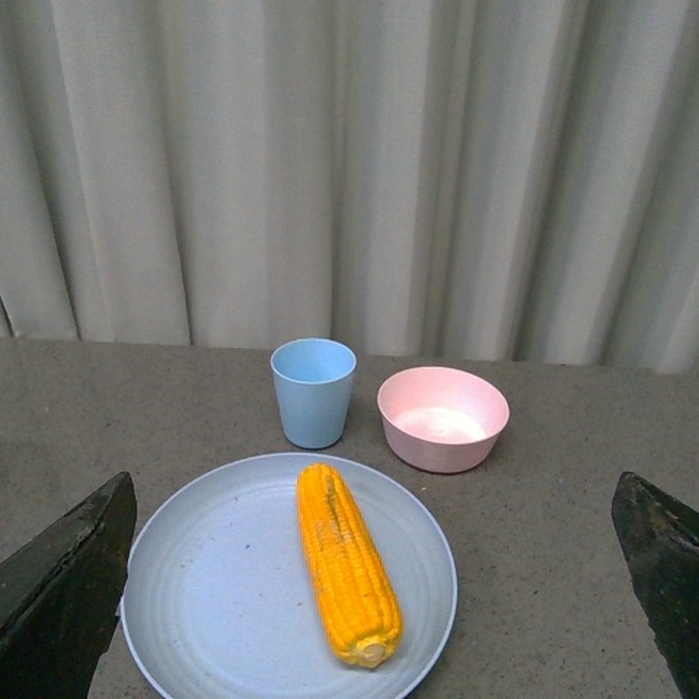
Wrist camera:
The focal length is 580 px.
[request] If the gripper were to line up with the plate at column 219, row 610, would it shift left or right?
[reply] left
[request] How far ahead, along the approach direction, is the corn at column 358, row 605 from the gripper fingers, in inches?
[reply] 5.8 inches
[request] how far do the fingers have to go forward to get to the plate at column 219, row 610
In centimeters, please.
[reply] 17.9 centimeters
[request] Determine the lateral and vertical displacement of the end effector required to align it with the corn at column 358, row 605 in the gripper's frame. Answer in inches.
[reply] right 0.7 inches, down 9.1 inches
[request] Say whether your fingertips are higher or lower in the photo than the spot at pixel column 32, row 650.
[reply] higher
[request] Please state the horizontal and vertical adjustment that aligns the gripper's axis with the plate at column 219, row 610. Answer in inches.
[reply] left 2.9 inches, down 11.0 inches
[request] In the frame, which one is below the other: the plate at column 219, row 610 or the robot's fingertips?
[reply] the plate at column 219, row 610
